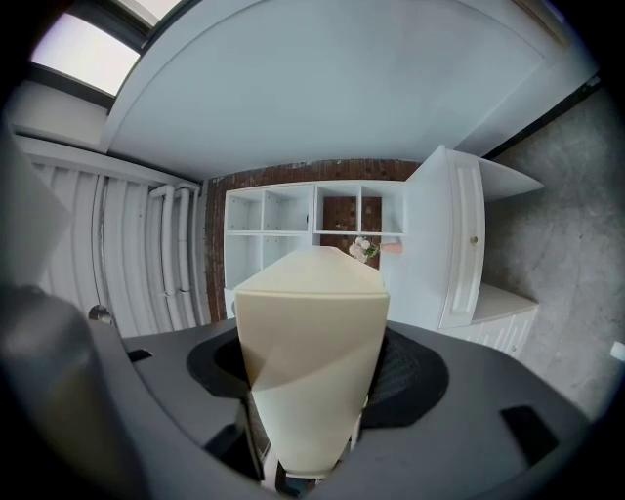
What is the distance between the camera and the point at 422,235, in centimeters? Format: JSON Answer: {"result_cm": 53.6}
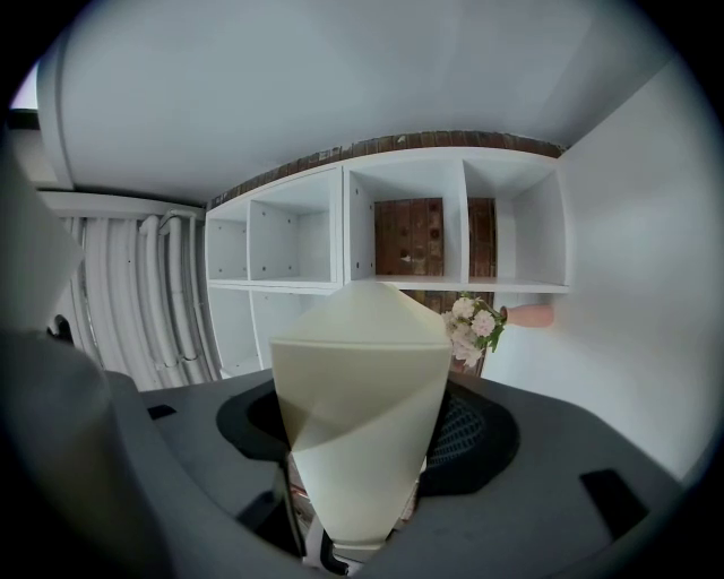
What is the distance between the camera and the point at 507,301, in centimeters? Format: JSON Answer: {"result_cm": 46.4}
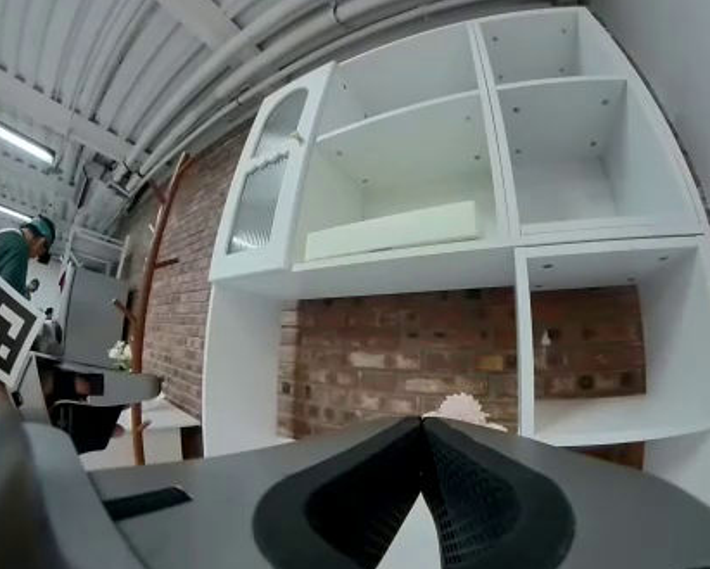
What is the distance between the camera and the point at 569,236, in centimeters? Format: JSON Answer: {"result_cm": 26.7}
